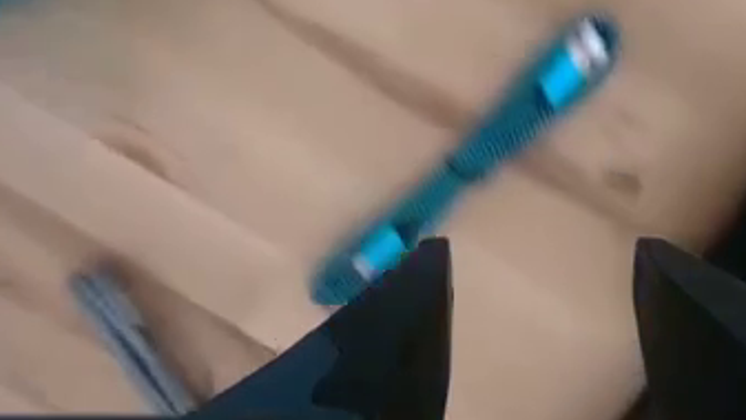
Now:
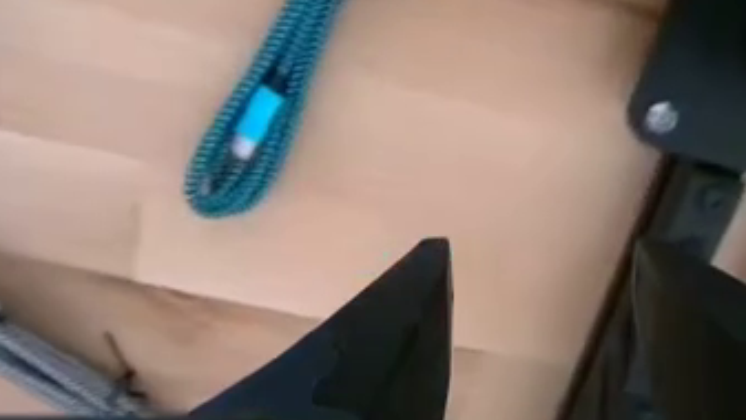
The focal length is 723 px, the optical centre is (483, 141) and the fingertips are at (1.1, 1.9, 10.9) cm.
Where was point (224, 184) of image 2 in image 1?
[337, 285]
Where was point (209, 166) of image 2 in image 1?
[329, 269]
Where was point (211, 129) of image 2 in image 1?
[342, 243]
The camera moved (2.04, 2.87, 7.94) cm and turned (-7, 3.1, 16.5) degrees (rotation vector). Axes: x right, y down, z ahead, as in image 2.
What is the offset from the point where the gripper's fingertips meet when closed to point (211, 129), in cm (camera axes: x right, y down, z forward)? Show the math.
Same point in image 1: (342, 243)
Lens distortion: small
Corrected for the turn = (342, 243) rotated by (7, -3.1, -16.5) degrees = (326, 197)
Disparity in x = 326 - 211 = 115 px
Pixels from centre = 326 - 483 = -157 px
Depth = (focal length * move right - pixels from centre * move ahead) / disparity = (723 * 2.04 - (-157) * 7.94) / 115 = (1474.92 - (-1246.58)) / 115 = 2721.5 / 115 = 23.7 cm
Right of the camera = (x - centre x) * depth / focal length = (211 - 483) * 23.7 / 723 = -8.9 cm
Down from the camera = (y - centre y) * depth / focal length = (129 - 141) * 23.7 / 723 = -0.4 cm
Offset = (right, down, depth) - fingertips = (-8.9, -0.4, 23.7) - (1.1, 1.9, 10.9) = (-10.0, -2.3, 12.8) cm
Between the fingers? no
